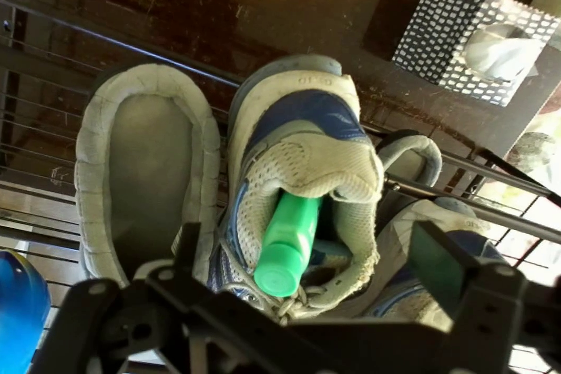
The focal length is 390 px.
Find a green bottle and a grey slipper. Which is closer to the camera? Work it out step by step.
Green bottle: pixel (292, 236), depth ~ 19.4 cm
Grey slipper: pixel (148, 169), depth ~ 25.5 cm
Compare the depths: 19.4 < 25.5
Closer to the camera: green bottle
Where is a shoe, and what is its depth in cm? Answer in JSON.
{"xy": [309, 111], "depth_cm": 20.5}
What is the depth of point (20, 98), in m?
0.550
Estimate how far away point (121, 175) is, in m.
0.253
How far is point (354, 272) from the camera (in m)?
0.239
